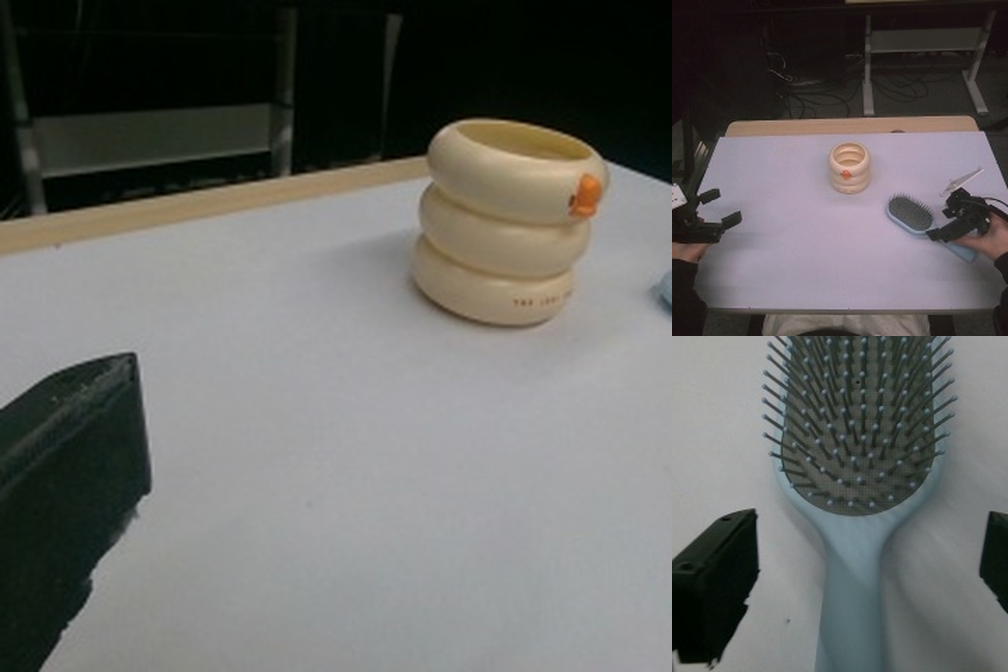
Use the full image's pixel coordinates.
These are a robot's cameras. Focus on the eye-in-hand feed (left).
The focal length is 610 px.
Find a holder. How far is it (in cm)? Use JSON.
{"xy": [502, 214], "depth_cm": 31.9}
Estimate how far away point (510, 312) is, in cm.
34.6
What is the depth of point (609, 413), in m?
0.307
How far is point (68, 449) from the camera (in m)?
0.069
